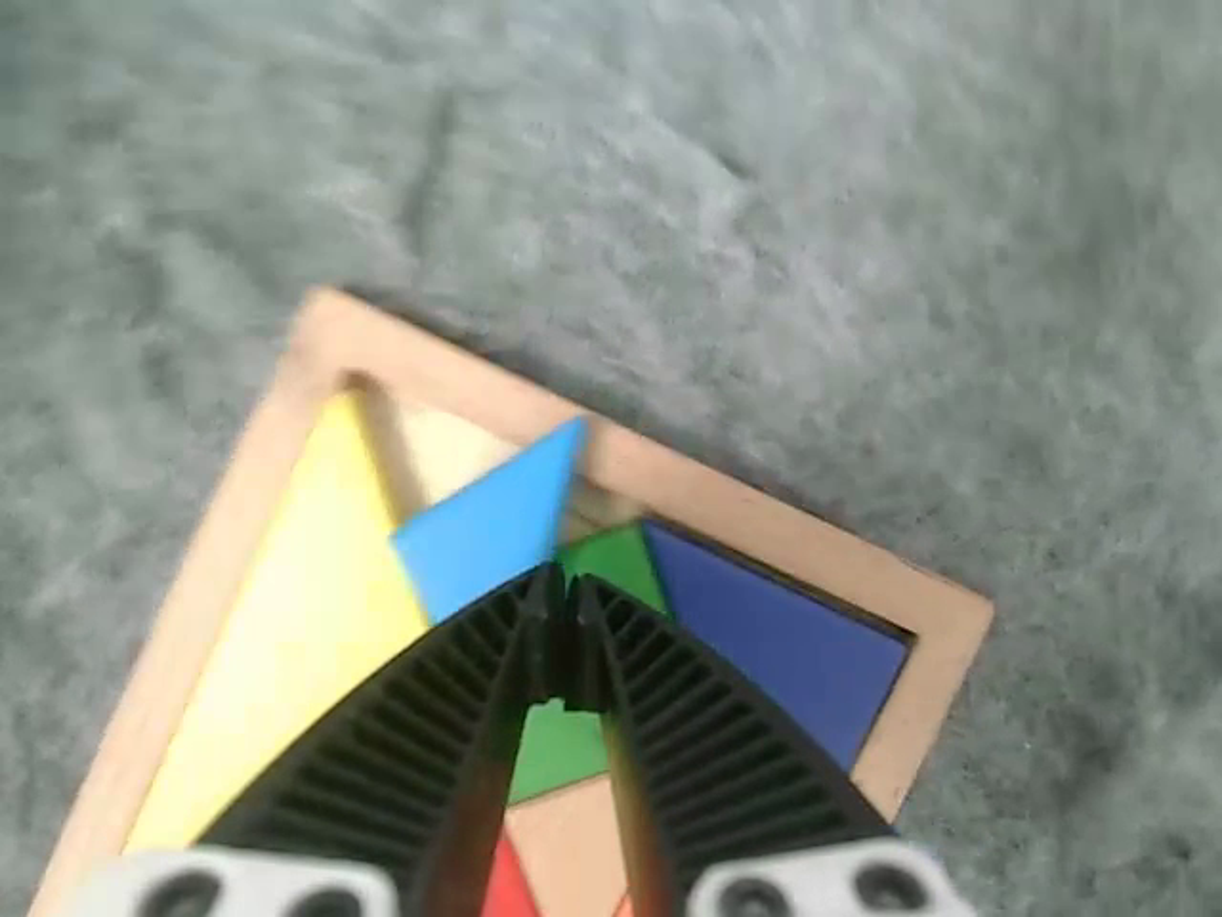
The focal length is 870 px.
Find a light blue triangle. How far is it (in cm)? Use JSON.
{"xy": [493, 526], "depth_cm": 13.8}
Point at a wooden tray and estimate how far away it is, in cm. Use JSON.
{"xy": [270, 503], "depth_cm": 14.1}
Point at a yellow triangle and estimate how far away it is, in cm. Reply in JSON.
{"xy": [289, 650], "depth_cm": 14.3}
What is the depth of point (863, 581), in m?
0.145
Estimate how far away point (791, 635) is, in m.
0.144
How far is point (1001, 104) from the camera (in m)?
0.146
